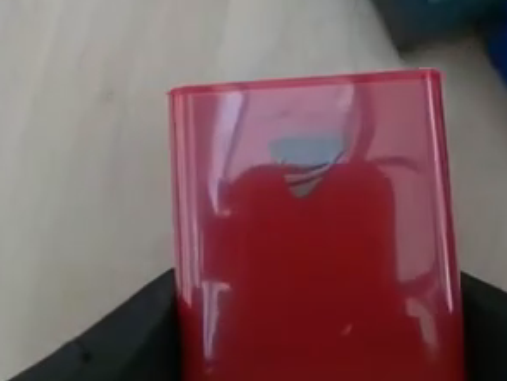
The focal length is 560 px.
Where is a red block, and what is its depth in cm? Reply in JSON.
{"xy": [316, 249], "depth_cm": 8.8}
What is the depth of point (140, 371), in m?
0.073
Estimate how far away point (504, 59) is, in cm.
11.2
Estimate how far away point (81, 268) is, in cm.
11.7
